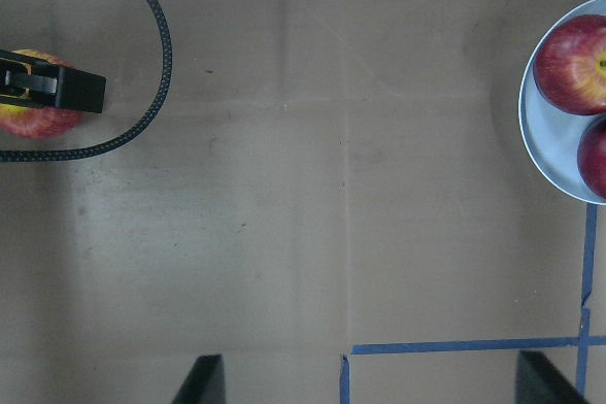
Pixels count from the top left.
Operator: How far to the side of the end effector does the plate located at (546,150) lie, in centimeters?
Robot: Probably 18.4 centimetres right.
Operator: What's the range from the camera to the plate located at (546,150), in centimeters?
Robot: Roughly 44.2 centimetres.
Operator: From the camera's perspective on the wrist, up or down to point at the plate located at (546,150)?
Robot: Camera frame says up.
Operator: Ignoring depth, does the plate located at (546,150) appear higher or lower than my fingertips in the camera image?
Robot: In the camera image, the plate located at (546,150) appears higher than the fingertips.
